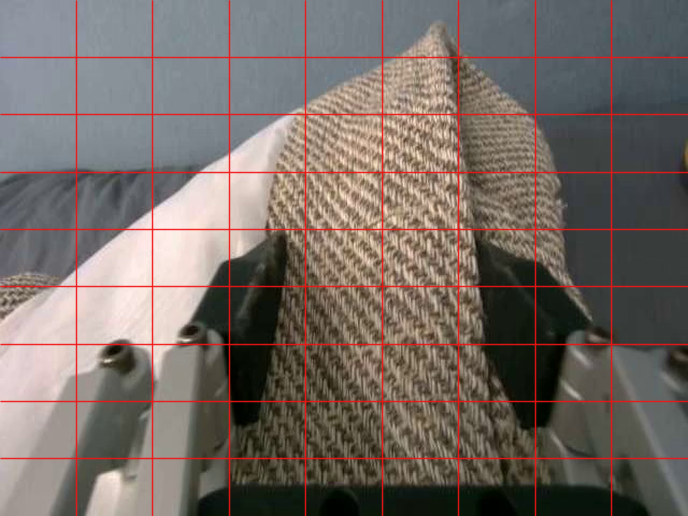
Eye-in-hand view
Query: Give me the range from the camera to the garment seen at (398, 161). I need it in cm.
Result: 12.7cm from the camera.
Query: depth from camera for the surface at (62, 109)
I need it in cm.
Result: 45.8cm, roughly.
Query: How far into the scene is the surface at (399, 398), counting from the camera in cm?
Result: 10.5cm or so.
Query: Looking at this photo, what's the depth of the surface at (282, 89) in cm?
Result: 35.6cm or so.
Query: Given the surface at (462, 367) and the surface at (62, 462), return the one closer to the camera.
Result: Closer: the surface at (62, 462)
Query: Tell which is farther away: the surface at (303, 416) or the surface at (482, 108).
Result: The surface at (482, 108) sits farther back.
